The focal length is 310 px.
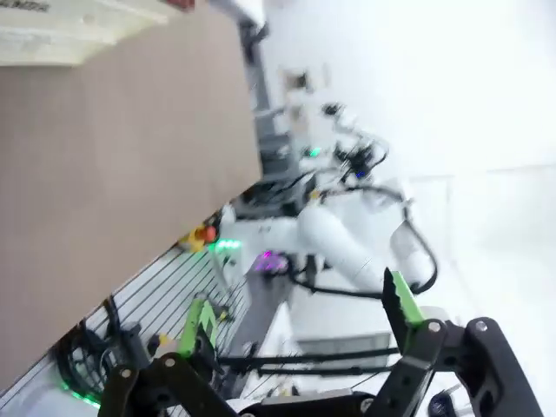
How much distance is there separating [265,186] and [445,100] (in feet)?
9.028

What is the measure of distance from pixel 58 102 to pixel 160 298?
0.534 meters

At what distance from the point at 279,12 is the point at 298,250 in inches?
158.68

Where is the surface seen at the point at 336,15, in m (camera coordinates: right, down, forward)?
(0.700, -2.787, 3.534)

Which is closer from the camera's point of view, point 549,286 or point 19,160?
point 19,160

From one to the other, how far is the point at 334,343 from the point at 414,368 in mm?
1040

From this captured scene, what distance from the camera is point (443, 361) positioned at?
0.095 meters

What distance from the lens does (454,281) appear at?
3.757 metres

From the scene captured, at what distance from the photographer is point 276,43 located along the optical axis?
387.7 centimetres

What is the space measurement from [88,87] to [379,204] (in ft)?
3.405

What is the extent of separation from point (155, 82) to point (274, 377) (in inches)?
42.50

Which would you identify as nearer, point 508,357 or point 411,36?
point 508,357

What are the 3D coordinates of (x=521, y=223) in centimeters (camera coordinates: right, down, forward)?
(367.3, 1.2, 388.9)

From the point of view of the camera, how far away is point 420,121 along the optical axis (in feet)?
12.533

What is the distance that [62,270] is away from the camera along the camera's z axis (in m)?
0.324

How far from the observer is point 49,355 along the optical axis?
1.206 ft

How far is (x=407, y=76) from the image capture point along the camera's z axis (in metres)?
3.641

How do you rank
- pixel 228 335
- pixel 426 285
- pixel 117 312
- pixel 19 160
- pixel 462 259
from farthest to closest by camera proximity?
pixel 462 259 → pixel 228 335 → pixel 426 285 → pixel 117 312 → pixel 19 160

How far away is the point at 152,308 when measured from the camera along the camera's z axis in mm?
686

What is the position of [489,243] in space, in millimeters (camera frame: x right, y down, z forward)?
(3172, 321, 4134)

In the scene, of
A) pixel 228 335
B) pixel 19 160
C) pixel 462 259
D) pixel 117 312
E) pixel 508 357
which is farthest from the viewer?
pixel 462 259

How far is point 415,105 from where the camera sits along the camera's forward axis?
12.321ft

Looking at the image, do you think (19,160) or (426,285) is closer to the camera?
(19,160)
